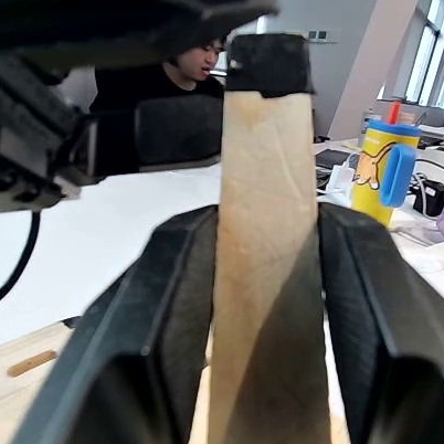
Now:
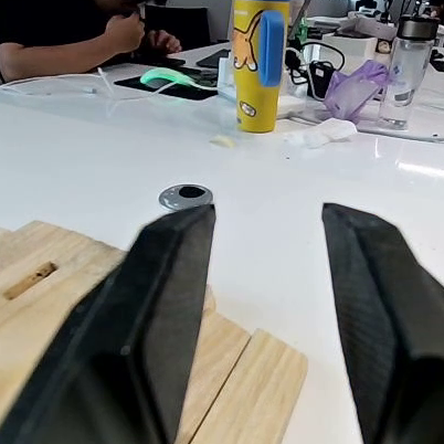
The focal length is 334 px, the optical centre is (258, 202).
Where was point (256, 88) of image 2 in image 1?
[374, 204]
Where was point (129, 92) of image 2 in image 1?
hidden
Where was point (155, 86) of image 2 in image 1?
hidden
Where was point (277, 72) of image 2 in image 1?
[401, 196]
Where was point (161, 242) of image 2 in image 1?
on the gripper
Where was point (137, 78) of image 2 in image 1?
hidden
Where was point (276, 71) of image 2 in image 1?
[400, 195]
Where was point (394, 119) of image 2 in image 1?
out of view
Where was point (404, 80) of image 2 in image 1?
out of view
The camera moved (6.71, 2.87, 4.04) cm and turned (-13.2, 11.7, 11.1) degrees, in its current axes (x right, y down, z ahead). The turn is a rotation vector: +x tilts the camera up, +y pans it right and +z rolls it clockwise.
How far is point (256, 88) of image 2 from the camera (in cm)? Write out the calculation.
Same point in image 1: (374, 204)
Lens distortion: small
Corrected for the turn = (374, 204) rotated by (13.2, -11.7, -11.1) degrees = (295, 112)
Parallax in x = 295 - 256 = 39 px
Pixels from centre = 295 - 258 = 37 px
Depth = (focal length × move right - pixels from centre × move ahead) / parallax = (334 × 6.71 - 37 × 4.04) / 39 = (2241.14 - 149.48) / 39 = 2091.66 / 39 = 53.6 cm
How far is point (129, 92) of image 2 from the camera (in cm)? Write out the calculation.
Same point in image 1: hidden, so can't triangulate
Depth ≈ 73.8 cm
